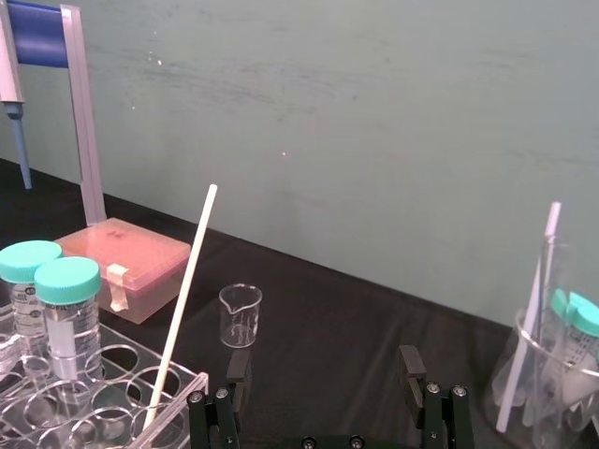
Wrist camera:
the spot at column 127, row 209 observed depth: 58.6 centimeters.
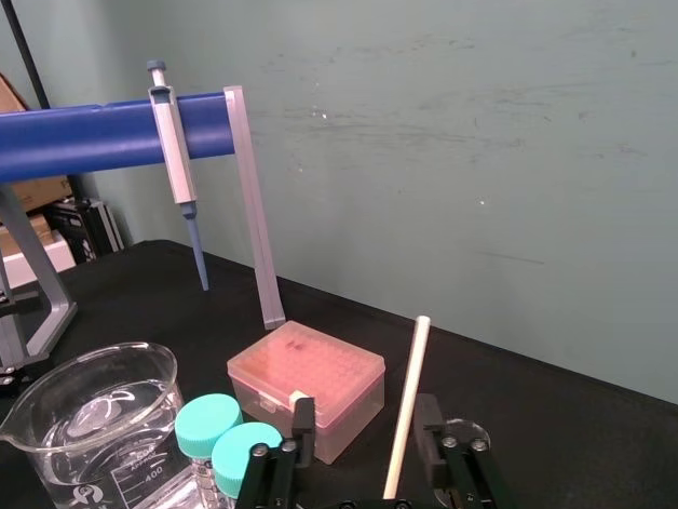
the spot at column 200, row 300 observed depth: 60.4 centimeters.
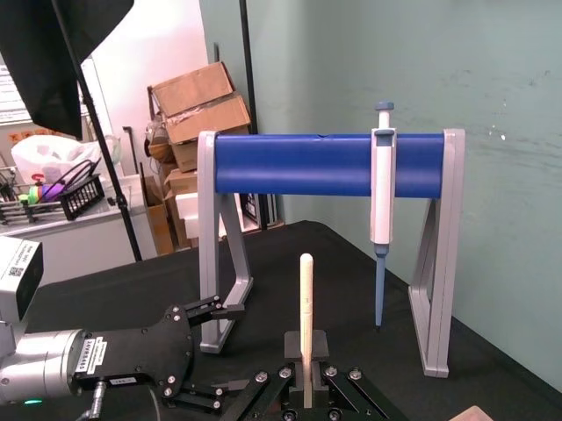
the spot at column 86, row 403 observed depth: 40.5 centimeters.
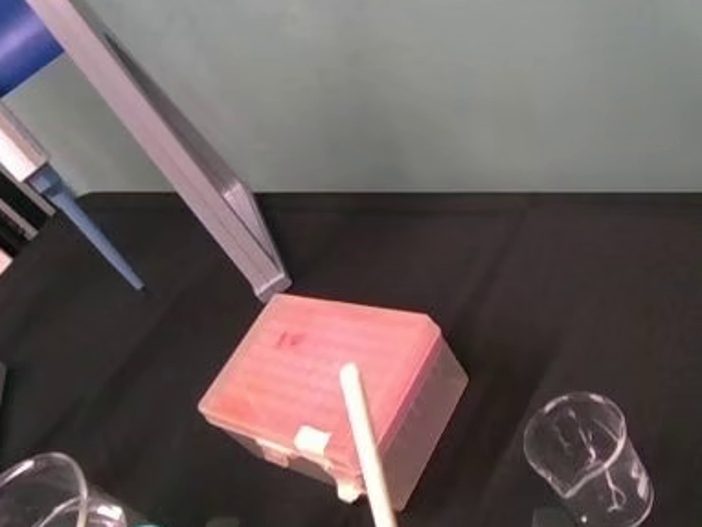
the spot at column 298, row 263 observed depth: 53.8 centimeters.
